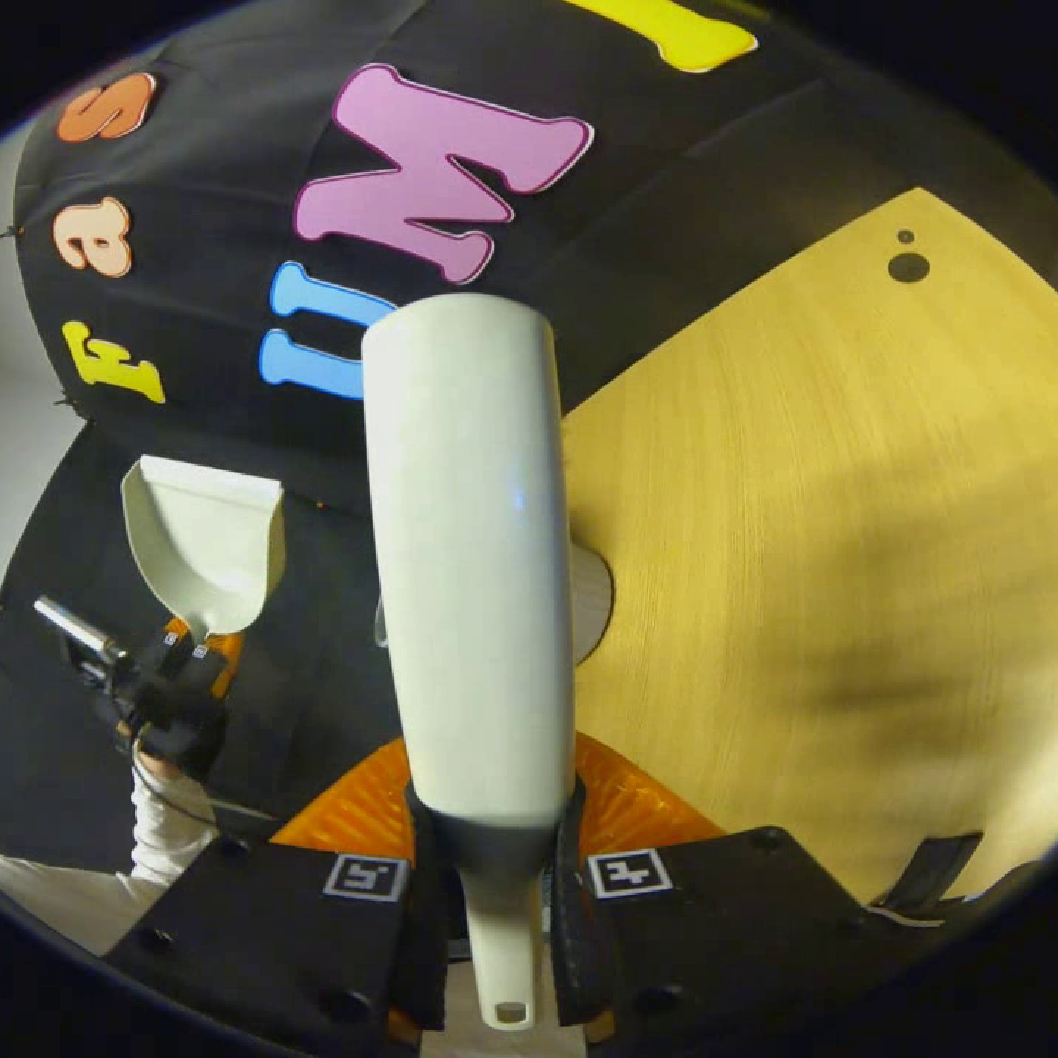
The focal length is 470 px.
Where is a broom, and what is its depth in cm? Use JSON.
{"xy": [469, 559], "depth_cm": 7.9}
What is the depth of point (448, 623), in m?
0.081
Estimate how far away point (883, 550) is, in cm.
27.0
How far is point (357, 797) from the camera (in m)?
0.089
